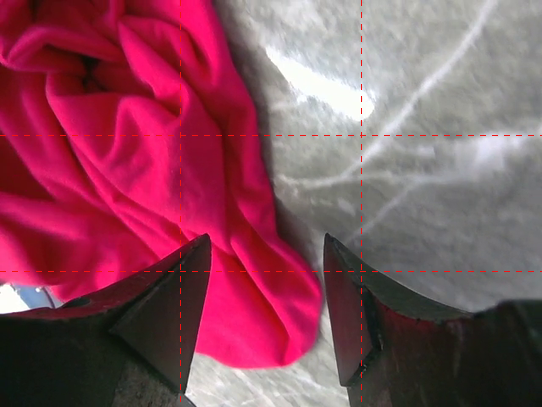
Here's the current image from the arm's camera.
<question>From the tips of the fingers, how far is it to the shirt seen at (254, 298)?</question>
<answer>45 millimeters</answer>
